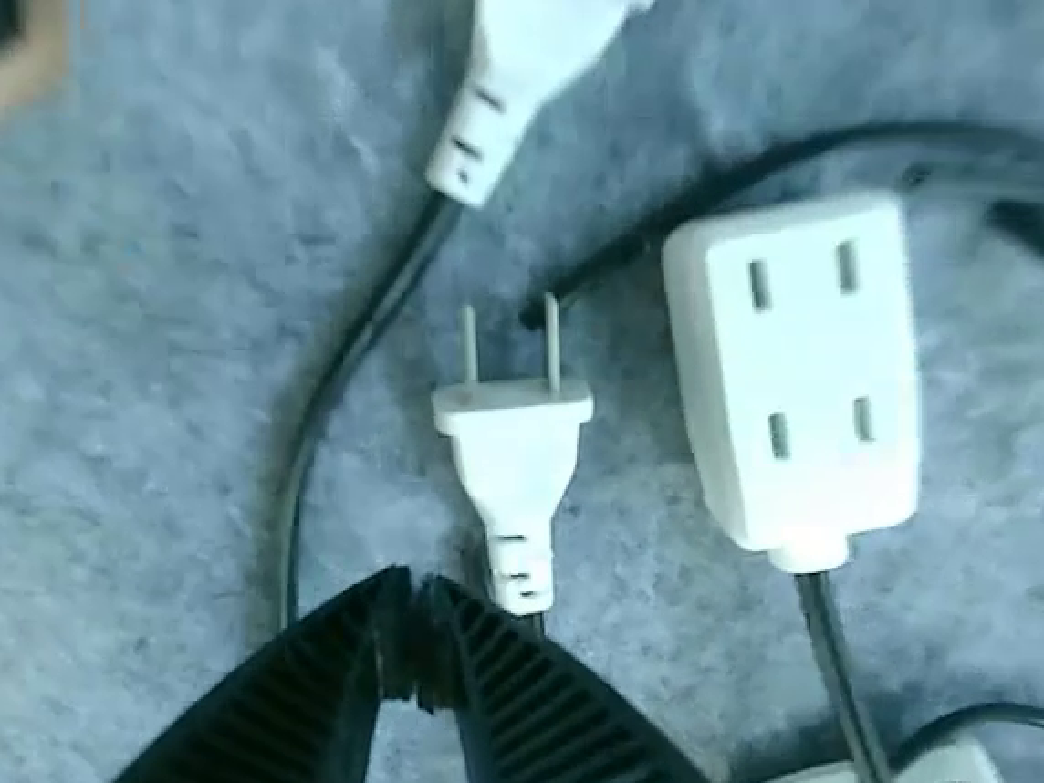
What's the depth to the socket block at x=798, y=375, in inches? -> It's roughly 4.5 in from the lens.
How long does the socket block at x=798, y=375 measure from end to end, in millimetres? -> It measures roughly 55 mm.
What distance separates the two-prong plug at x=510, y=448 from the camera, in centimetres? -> 12.6 cm or so.
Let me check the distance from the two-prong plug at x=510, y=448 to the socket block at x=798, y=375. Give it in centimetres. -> The distance is about 4.2 cm.
